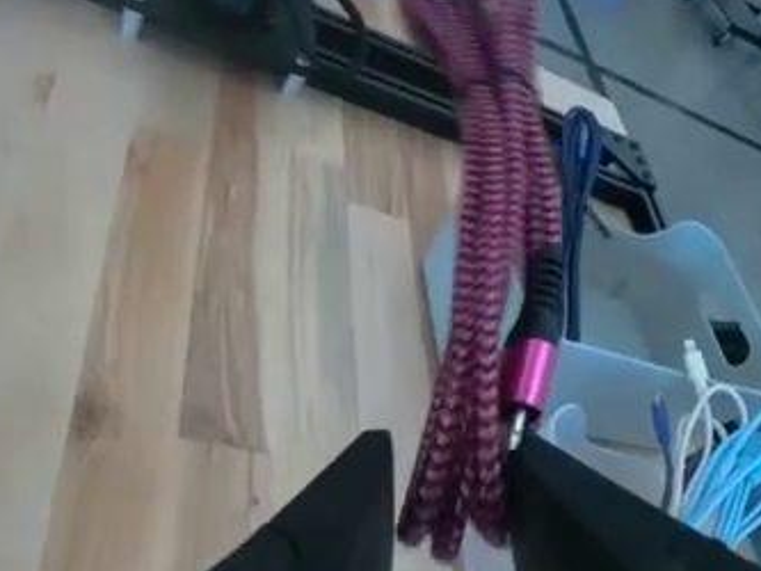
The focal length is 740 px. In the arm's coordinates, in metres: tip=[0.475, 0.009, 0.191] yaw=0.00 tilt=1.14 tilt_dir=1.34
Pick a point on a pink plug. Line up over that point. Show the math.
Pink plug: pixel (529, 387)
Going straight down, the gripper lands at: (452, 458)
Gap right in the image ≈ 0.004 m
Gap up in the image ≈ 0.004 m
Image right, in the arm's axes = (cos(yaw), sin(yaw)) = (cos(0.00), sin(0.00)) = (1.000, 0.000)
Image up, in the arm's axes = (-sin(yaw), cos(yaw)) = (0.000, 1.000)
Move = gap right * image right + gap up * image up = 0.004 * (1.000, 0.000) + 0.004 * (0.000, 1.000) = (0.004, 0.004) m
New position = tip + move = (0.475, 0.009) + (0.004, 0.004) = (0.479, 0.013) m
Length of the move = sqrt(0.004^2 + 0.004^2) = 0.006 m
Lined up before the move (within 0.02 m)? 0.006 < 0.02, so yes
